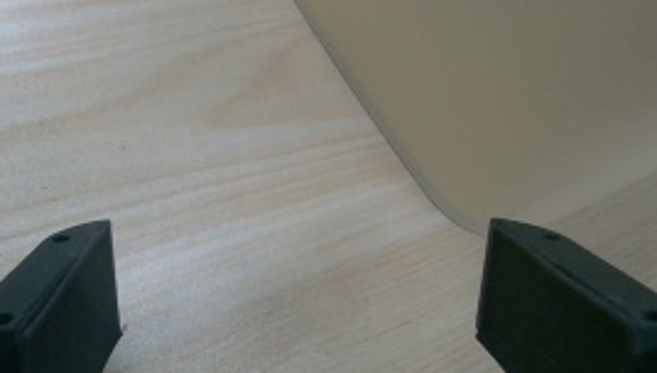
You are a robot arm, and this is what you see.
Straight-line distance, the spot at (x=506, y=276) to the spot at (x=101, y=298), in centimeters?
A string stretched from the spot at (x=506, y=276) to the spot at (x=101, y=298) would measure 6.9 centimeters.

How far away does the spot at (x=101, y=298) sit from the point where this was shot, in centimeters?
The distance between the lens and the spot at (x=101, y=298) is 8.4 centimeters.

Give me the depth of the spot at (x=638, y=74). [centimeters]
The spot at (x=638, y=74) has a depth from the camera of 12.0 centimeters.

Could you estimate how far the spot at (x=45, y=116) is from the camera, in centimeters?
The depth of the spot at (x=45, y=116) is 13.0 centimeters.

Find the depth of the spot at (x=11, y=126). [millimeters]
From the lens, the spot at (x=11, y=126) is about 125 millimeters away.

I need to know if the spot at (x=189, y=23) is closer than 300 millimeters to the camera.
yep

